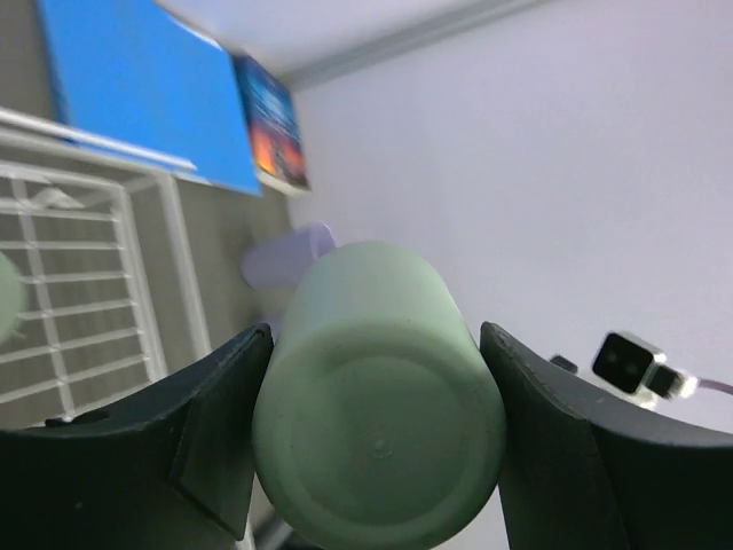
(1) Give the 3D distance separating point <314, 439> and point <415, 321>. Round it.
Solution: about 3cm
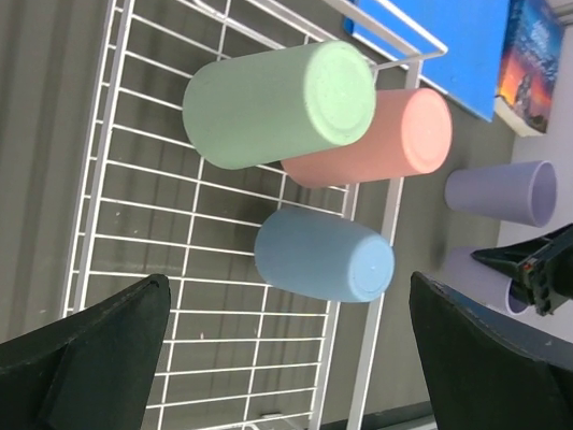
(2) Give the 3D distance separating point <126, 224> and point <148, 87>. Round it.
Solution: about 12cm
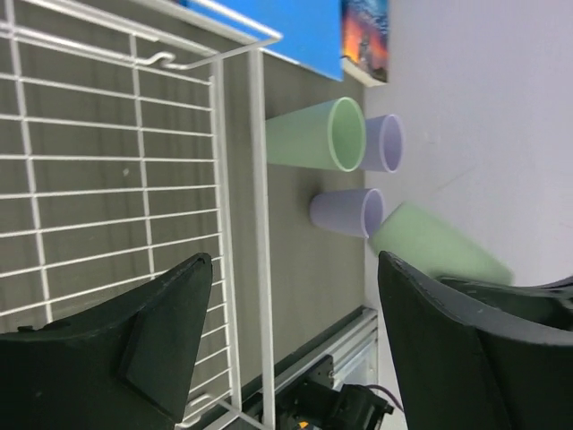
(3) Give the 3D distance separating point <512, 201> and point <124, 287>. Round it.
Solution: about 64cm
